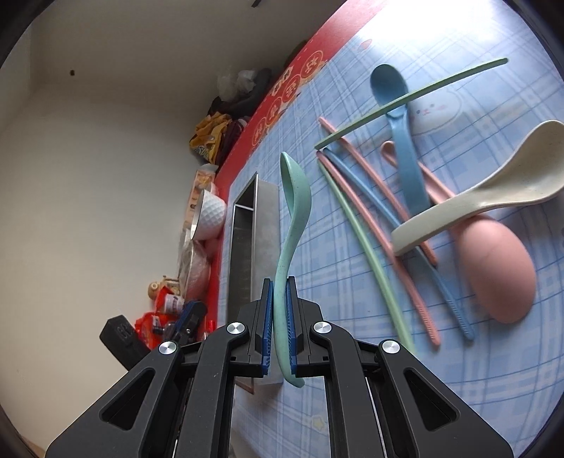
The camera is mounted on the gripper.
whether the point at column 192, row 155 is farther from the viewer than the blue spoon at column 405, row 148
Return JSON.
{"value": true}
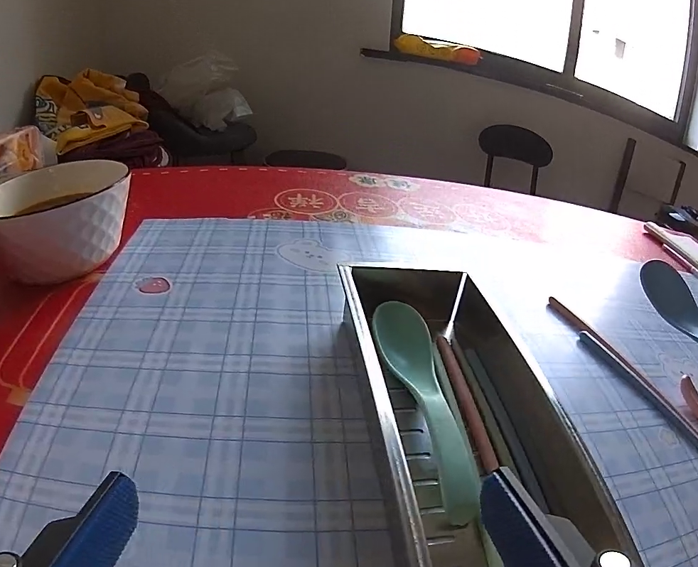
whether the white bowl at column 53, row 217 is farther from the viewer than the metal tray at column 529, row 374
Return JSON.
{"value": true}
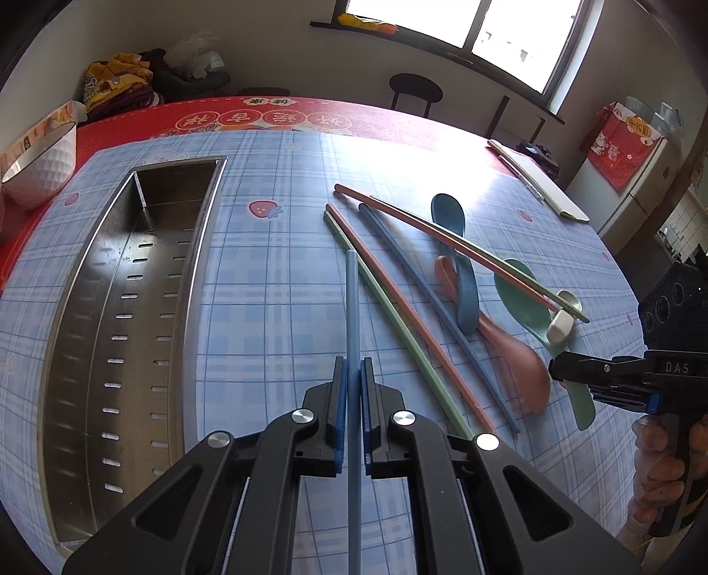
whether the point at column 162, row 205 is farther from the viewer than the light-blue chopstick at column 352, row 305
Return JSON.
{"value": true}
